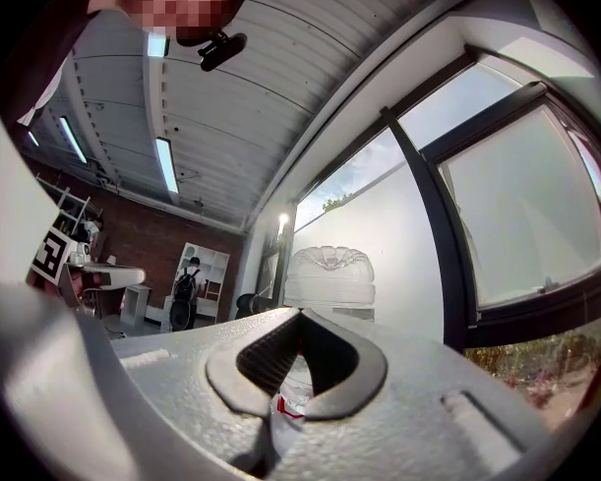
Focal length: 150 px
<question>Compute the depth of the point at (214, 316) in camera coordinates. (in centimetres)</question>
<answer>Approximately 244.4 cm.</answer>
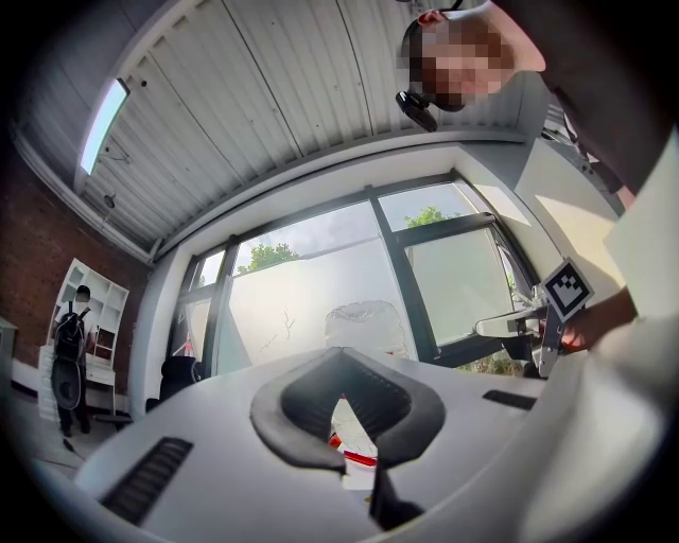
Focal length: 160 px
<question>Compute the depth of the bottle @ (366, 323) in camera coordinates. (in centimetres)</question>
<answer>Approximately 40.0 cm.</answer>
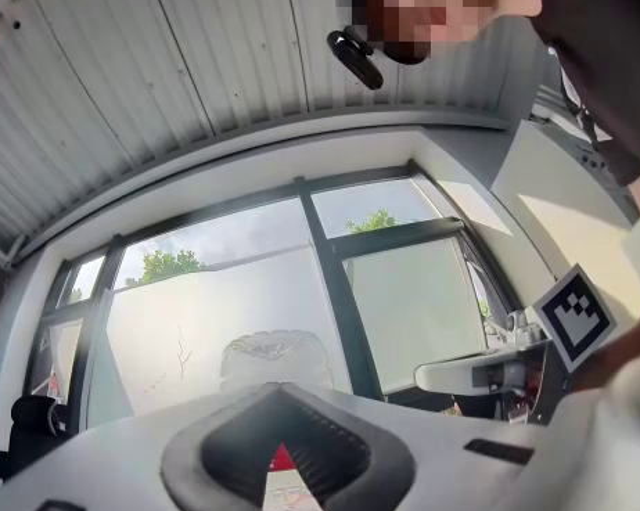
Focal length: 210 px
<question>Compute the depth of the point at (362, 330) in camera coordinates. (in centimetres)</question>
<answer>Approximately 88.9 cm.</answer>
